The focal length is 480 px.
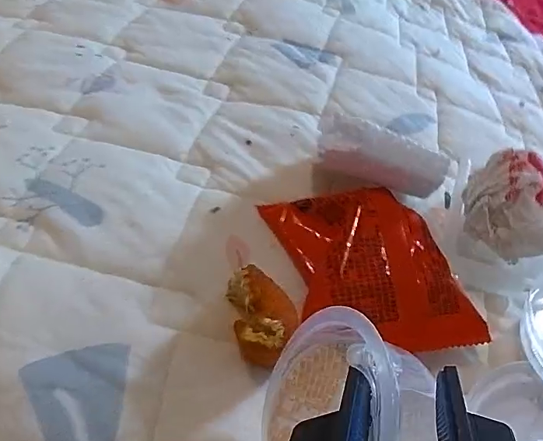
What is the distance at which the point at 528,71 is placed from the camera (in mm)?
445

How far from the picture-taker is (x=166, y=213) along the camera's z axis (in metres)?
0.222

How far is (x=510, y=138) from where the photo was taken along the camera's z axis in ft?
1.088

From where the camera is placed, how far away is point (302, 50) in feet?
1.121

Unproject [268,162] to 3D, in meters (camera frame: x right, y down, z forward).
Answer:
(-0.002, -0.032, 0.263)

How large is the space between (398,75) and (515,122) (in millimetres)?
105

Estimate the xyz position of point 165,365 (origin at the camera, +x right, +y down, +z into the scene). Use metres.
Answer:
(-0.042, 0.052, 0.172)

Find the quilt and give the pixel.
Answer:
[11,162]

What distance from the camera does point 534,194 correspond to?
203 mm

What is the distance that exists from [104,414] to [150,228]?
0.087 metres

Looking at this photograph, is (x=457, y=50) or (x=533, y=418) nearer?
(x=533, y=418)

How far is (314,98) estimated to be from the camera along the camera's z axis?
30.8cm

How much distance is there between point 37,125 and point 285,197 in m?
0.144

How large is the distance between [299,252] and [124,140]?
11.2 cm

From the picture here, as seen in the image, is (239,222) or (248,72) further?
(248,72)

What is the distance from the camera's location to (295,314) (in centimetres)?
17.5

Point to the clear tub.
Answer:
(331, 379)

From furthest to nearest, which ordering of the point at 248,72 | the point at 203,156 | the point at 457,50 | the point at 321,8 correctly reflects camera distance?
1. the point at 457,50
2. the point at 321,8
3. the point at 248,72
4. the point at 203,156

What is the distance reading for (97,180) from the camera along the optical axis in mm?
222
